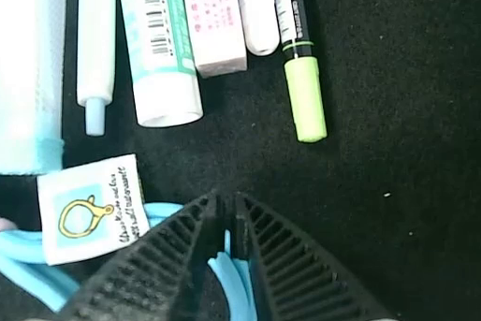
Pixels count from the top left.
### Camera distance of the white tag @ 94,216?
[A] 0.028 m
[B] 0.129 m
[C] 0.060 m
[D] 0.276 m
[B]

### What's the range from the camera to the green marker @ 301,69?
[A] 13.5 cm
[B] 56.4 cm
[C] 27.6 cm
[A]

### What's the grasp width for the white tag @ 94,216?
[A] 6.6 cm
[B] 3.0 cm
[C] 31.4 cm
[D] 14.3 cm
[B]

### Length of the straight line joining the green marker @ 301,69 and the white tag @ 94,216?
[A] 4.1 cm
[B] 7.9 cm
[B]

